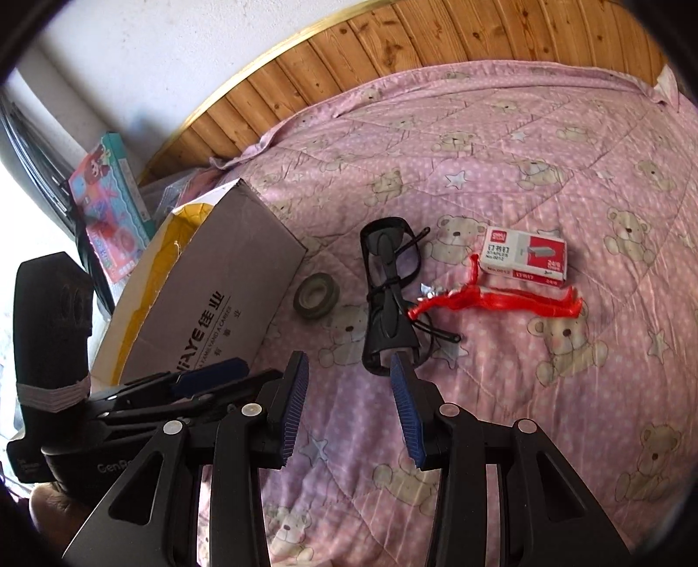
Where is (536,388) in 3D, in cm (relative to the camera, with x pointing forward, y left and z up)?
(13.4, -12.4, -6.5)

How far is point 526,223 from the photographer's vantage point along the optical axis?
195mm

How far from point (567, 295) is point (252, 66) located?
69.4cm

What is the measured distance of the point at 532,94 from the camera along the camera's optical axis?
0.905 feet

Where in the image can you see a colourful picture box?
[111,200]

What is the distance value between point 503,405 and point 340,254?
213 millimetres

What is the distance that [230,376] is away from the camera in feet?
0.59

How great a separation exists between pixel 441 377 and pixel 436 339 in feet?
0.10

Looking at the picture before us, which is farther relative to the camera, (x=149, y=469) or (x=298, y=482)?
(x=298, y=482)

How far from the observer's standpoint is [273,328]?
0.28 meters

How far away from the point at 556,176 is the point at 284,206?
0.38m

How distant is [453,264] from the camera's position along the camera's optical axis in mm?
214

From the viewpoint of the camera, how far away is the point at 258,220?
0.26 m

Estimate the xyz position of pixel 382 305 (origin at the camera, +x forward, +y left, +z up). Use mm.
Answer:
(216, -30, -13)

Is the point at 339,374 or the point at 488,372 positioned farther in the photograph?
the point at 339,374

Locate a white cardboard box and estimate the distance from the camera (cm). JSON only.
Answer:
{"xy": [218, 295], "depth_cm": 22.7}

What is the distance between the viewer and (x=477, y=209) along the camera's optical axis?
22.9cm

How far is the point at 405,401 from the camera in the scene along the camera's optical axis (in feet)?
0.29

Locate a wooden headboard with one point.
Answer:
(393, 47)
